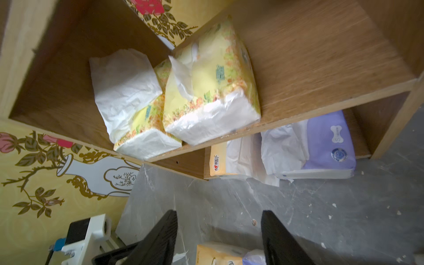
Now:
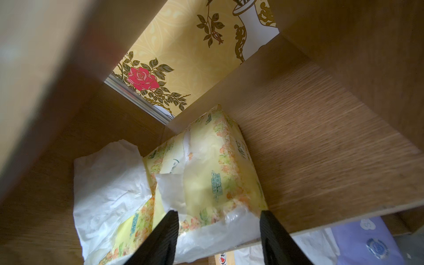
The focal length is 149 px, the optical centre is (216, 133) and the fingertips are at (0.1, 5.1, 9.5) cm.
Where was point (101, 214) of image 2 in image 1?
[118, 105]
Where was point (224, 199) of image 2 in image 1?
[225, 82]
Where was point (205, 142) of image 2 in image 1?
[213, 46]
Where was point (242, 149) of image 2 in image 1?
[245, 57]
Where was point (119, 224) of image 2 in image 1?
[135, 111]
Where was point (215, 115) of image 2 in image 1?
[225, 24]
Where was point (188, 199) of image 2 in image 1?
[195, 85]
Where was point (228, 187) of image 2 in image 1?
[230, 75]
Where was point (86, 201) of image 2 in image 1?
[104, 94]
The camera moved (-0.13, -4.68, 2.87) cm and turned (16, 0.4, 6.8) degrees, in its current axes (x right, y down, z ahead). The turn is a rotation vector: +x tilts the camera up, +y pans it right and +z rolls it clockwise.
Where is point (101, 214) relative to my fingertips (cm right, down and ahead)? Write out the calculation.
In image 1: (118, 105)
Lens distortion: small, but non-square pixels can throw off triangulation
Estimated depth ≈ 15.8 cm
Right of the camera ≈ -12.3 cm
Down from the camera ≈ 8.0 cm
Offset = (right, down, depth) - fingertips = (-12.3, 8.0, 15.8) - (0.1, 5.1, 9.5) = (-12.4, 2.9, 6.3) cm
Would the fingertips close on that exact spot? no
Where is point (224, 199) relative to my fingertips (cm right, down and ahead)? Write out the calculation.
In image 1: (225, 82)
Lens distortion: small, but non-square pixels can throw off triangulation
Estimated depth ≈ 10.3 cm
Right of the camera ≈ 0.6 cm
Down from the camera ≈ 4.3 cm
Offset = (right, down, depth) - fingertips = (0.6, 4.3, 10.3) - (0.1, 5.1, 9.5) = (0.5, -0.8, 0.8) cm
Would the fingertips close on that exact spot? maybe
